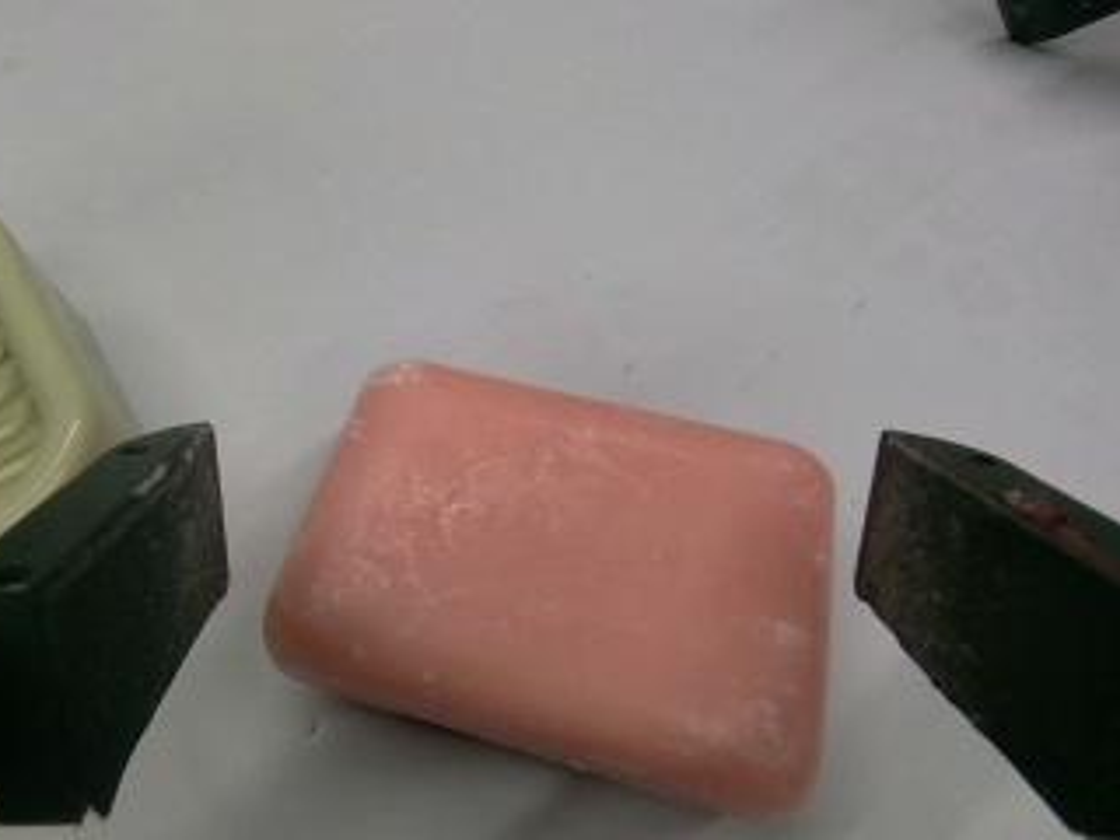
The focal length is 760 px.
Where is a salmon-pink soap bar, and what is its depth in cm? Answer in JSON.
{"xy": [554, 582], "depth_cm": 10.5}
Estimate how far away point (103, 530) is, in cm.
7.1
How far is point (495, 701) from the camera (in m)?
0.100
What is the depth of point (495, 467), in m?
0.114
